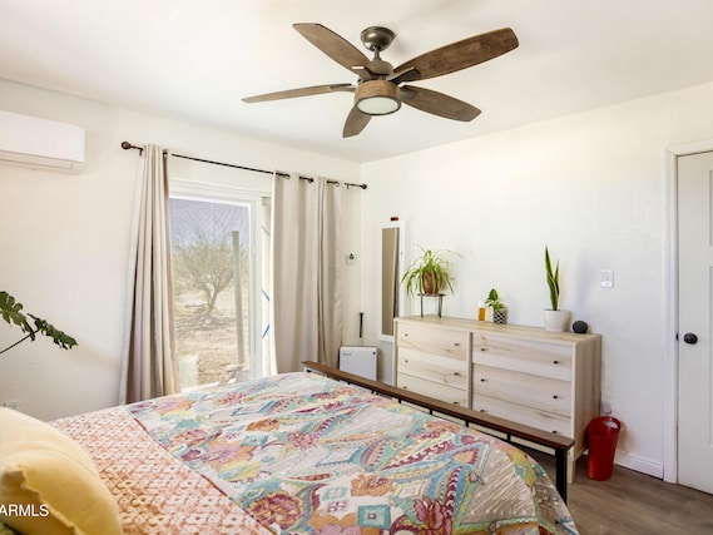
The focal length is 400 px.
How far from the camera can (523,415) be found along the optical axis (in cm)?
269

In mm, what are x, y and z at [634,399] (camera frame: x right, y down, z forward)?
(1841, 871, 2623)

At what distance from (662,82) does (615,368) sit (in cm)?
183

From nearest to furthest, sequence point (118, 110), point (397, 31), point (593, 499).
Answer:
point (397, 31)
point (593, 499)
point (118, 110)

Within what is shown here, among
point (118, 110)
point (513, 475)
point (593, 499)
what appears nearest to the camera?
point (513, 475)

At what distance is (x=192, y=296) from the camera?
3.29m

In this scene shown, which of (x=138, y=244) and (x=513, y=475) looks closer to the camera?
(x=513, y=475)

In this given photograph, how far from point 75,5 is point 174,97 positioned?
94cm

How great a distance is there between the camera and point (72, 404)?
8.80ft

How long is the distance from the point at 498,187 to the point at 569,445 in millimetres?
2349

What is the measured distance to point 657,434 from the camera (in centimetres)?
254

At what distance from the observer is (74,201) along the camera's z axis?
2703mm

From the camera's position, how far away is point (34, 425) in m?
1.09

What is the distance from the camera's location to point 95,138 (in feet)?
9.10

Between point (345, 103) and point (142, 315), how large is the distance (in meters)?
2.06

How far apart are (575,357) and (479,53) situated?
1.86 meters

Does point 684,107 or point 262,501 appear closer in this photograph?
point 262,501

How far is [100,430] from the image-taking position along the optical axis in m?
1.59

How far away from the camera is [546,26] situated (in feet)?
6.01

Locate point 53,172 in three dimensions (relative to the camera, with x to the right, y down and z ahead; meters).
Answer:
(-1.97, -0.62, 2.61)

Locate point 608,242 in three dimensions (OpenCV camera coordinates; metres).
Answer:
(1.74, -0.17, 2.74)

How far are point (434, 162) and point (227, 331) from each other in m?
2.45

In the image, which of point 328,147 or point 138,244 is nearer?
point 138,244
